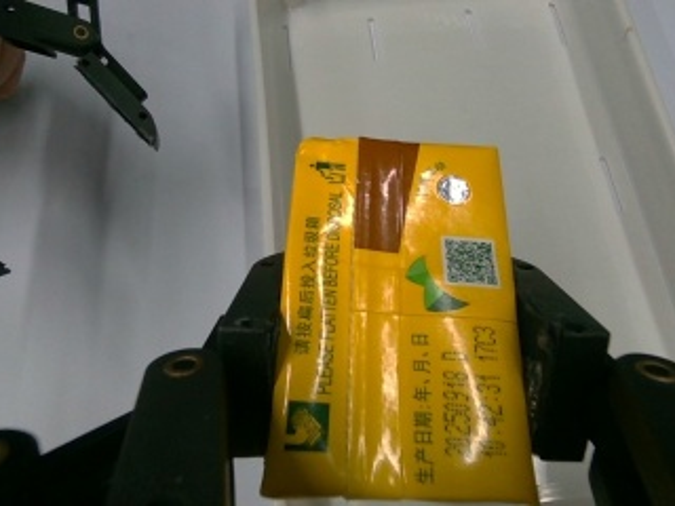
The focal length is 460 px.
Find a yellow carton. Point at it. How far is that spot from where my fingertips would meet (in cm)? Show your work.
Where the fingertips would meet: at (381, 280), depth ≈ 11.2 cm
Yellow carton: at (399, 416), depth ≈ 7.3 cm
Ahead = object depth - fingertip depth = 7.3 - 11.2 = -3.9 cm
Right of the fingertips ≈ 0.0 cm
Down from the fingertips ≈ 2.0 cm
Distance = √(ahead² + right² + down²) = √((-3.9)² + 0.0² + 2.0²) = 4.4 cm
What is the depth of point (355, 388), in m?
0.075
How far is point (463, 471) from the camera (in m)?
0.070
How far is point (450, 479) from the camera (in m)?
0.070
